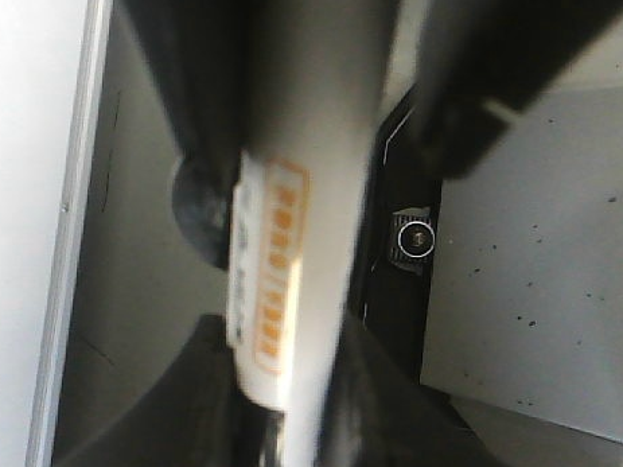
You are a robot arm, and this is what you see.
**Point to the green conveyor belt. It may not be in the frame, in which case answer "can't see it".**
can't see it

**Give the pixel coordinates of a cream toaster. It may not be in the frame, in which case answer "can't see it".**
can't see it

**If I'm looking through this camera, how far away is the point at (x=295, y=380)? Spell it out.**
nine centimetres

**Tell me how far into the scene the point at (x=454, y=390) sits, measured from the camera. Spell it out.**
seventy-eight centimetres

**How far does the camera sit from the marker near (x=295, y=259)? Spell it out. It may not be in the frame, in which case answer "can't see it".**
eight centimetres

